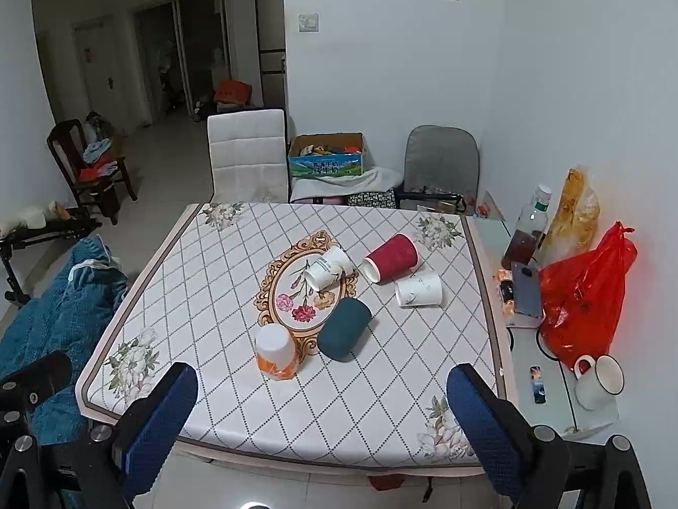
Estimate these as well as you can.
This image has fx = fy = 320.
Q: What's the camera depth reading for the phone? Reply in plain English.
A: Approximately 64.1 cm.
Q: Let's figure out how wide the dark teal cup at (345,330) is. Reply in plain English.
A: I'd put it at 7.7 cm.
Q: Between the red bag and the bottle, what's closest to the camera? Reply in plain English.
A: I'd say the red bag.
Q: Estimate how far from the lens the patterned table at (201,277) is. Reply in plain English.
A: 75.7 cm or so.
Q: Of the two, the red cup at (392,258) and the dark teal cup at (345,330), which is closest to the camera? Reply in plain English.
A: Going with the dark teal cup.
